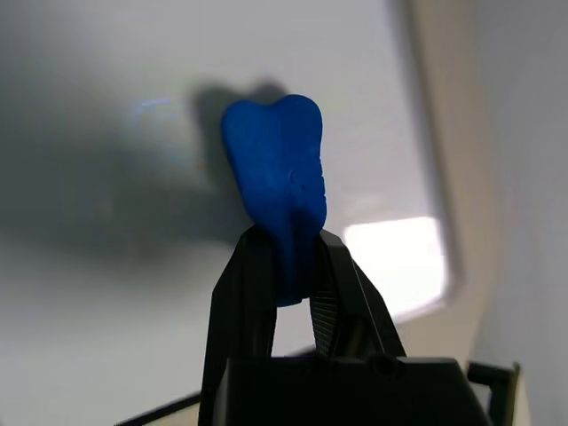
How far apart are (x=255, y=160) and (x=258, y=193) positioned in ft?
0.039

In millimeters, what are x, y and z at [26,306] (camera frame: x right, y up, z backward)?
(-97, -36, -132)

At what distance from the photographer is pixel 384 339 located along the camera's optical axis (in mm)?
88

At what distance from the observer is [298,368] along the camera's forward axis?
64 millimetres

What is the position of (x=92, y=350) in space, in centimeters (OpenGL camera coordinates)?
(-7.9, -5.8, -14.7)

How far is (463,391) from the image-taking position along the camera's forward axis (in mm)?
66

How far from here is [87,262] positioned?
0.457 feet

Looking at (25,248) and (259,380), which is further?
(25,248)

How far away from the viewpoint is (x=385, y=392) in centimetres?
6.3

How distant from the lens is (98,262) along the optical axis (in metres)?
0.141

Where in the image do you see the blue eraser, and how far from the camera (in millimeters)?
(274, 165), 127 millimeters

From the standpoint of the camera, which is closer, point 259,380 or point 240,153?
point 259,380

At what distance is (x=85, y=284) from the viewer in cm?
14.1

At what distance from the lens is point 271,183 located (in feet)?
0.415

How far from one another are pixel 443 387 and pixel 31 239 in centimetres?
14.0

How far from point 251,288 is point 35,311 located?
0.097 m
